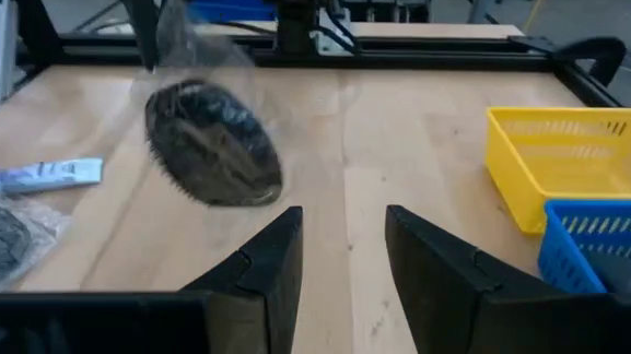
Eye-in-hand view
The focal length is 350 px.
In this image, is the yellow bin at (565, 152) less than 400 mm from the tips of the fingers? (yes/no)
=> Yes
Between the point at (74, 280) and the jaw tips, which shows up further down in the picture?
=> The point at (74, 280)
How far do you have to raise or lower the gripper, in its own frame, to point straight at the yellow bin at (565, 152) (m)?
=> Down: 0.056 m
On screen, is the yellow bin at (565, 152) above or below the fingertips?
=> Above
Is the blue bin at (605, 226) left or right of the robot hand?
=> Right
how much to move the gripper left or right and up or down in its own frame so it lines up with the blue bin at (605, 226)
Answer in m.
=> Right: 0.191 m / down: 0.071 m
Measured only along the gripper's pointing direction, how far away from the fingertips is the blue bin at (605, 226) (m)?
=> 0.111 m
